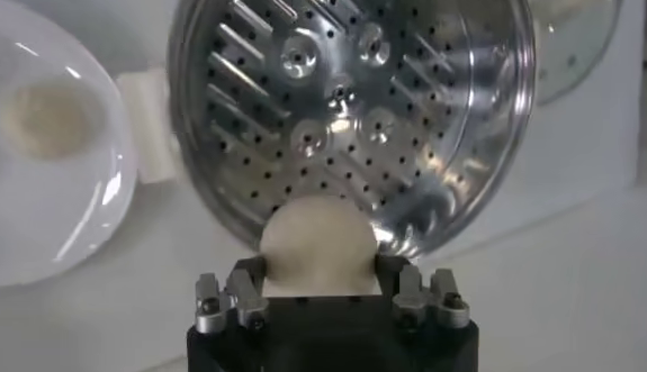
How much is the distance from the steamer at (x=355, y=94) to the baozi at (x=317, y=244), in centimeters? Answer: 17.4 centimeters
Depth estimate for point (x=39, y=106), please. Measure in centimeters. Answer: 40.2 centimeters
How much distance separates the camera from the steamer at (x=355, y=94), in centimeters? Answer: 35.1 centimeters
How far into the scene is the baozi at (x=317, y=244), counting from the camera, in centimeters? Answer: 23.2 centimeters
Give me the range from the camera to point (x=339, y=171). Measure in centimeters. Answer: 36.5 centimeters
